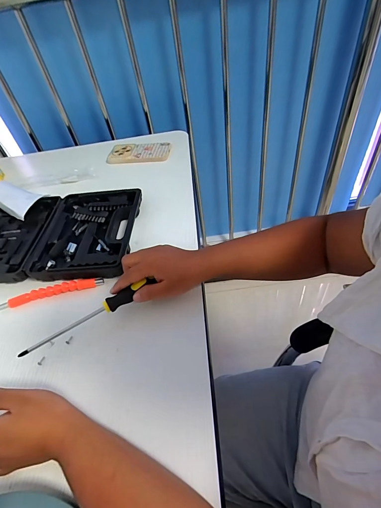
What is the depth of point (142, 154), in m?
0.717
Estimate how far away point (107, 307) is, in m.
0.379
